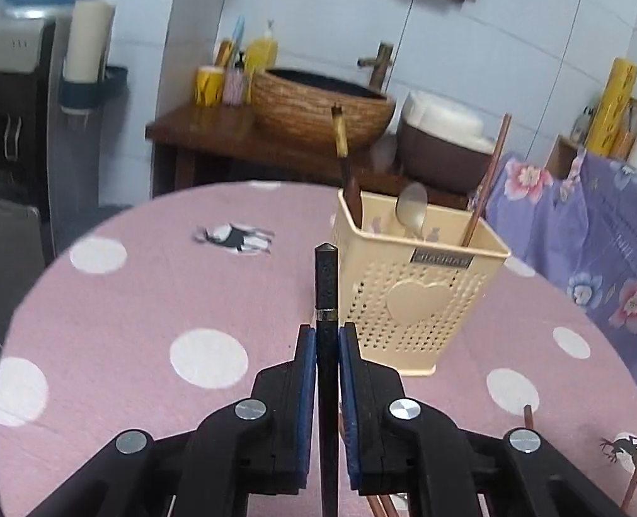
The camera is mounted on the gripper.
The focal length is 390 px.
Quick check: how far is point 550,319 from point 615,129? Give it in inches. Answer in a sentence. Going straight from point 550,319 to point 615,129 covers 37.1 inches.
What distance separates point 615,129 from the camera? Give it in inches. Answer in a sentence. Point 615,129 lies at roughly 37.9 inches from the camera.
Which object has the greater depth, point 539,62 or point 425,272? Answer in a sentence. Measured from the camera, the farther of point 539,62 and point 425,272 is point 539,62.
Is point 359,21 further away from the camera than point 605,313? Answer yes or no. yes
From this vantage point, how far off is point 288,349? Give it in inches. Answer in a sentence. In this image, the depth of point 288,349 is roughly 14.4 inches.
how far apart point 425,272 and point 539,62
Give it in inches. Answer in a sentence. Measured point to point, point 425,272 and point 539,62 are 49.4 inches apart.
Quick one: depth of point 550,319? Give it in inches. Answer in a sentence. From the viewpoint of this photo, point 550,319 is 20.1 inches away.
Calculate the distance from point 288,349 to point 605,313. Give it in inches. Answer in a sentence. Going straight from point 288,349 to point 605,313 covers 35.3 inches.
